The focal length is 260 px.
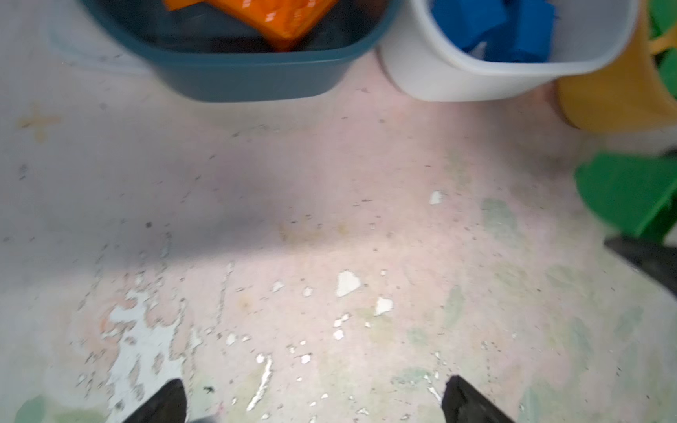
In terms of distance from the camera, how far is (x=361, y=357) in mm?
203

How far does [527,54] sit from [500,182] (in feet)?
0.293

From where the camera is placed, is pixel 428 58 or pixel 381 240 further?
pixel 381 240

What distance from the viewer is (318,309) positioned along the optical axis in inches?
7.70

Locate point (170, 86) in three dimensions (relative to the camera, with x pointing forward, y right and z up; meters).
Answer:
(0.168, -0.110, 0.075)

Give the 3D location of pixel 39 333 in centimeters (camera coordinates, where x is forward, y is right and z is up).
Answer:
(14.4, -18.8, -7.1)

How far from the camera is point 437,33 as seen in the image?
163mm

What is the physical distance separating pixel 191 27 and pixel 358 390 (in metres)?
0.274

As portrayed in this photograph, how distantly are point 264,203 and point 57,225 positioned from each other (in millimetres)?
129

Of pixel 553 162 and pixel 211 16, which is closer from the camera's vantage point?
pixel 211 16

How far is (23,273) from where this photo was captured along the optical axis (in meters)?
0.144

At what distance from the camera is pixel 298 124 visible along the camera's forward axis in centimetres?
19.8

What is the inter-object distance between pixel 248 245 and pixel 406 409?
0.180 m

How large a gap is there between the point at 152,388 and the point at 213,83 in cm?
18.9

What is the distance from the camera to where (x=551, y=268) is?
26.0 cm

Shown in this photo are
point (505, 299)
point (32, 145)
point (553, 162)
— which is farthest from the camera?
point (553, 162)

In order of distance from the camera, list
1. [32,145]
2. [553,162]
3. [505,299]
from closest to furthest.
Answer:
[32,145] < [505,299] < [553,162]

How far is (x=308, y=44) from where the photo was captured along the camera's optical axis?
20.1 centimetres

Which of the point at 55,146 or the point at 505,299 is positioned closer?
the point at 55,146

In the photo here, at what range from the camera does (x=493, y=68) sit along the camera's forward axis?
168 millimetres

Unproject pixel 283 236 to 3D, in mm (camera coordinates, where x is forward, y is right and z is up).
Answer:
(191, -41, -18)

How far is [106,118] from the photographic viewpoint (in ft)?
0.535

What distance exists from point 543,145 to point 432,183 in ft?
0.382
